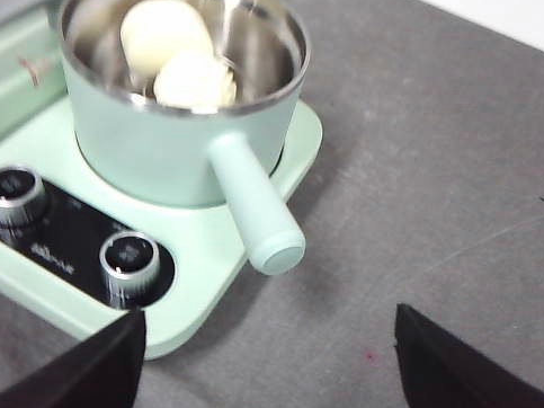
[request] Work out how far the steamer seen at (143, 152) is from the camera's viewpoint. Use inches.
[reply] 12.0 inches
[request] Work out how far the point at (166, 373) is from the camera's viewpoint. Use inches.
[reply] 12.8 inches
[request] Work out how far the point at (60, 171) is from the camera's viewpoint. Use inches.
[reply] 13.4 inches
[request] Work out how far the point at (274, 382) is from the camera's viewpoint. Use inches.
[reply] 13.2 inches
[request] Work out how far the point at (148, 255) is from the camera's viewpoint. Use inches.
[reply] 11.5 inches
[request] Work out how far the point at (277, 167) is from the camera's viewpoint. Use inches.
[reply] 15.0 inches
